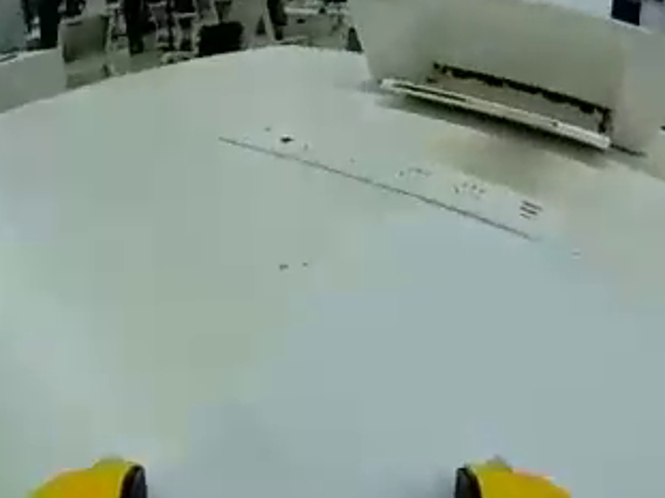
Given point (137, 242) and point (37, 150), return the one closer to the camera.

point (137, 242)

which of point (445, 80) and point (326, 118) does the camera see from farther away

point (445, 80)

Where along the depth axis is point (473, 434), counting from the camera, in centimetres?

13.4

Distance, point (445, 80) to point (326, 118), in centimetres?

23.0

